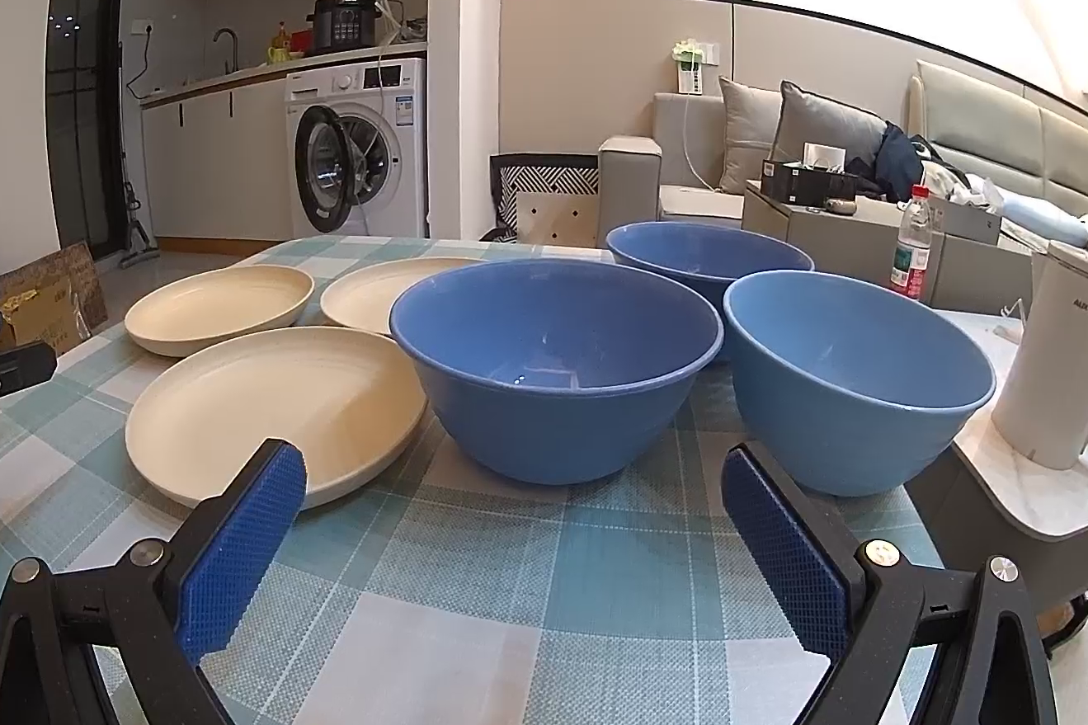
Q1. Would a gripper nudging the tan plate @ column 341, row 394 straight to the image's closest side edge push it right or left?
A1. left

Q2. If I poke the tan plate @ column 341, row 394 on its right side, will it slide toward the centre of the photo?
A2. no

